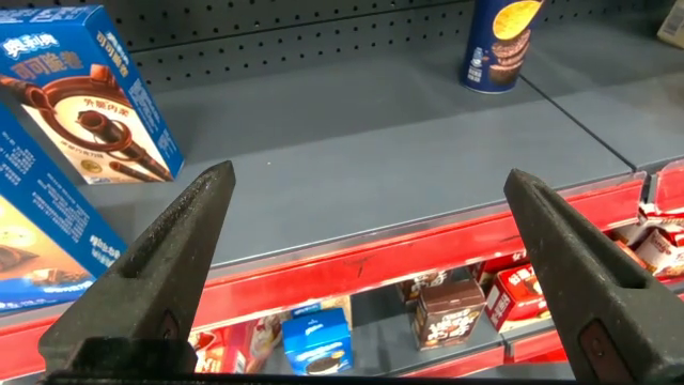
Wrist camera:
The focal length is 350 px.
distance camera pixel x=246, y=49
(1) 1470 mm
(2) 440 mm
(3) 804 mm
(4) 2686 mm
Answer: (2) 440 mm
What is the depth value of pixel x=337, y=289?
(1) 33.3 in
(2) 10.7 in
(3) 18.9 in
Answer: (2) 10.7 in
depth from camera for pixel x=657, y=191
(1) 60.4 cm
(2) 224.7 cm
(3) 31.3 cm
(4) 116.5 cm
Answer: (3) 31.3 cm
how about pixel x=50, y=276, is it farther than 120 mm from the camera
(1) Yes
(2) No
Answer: (1) Yes
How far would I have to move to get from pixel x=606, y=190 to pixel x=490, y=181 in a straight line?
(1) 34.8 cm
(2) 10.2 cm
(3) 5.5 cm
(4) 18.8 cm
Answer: (2) 10.2 cm
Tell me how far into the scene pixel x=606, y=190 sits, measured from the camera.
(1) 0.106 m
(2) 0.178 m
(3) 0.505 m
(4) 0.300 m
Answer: (4) 0.300 m
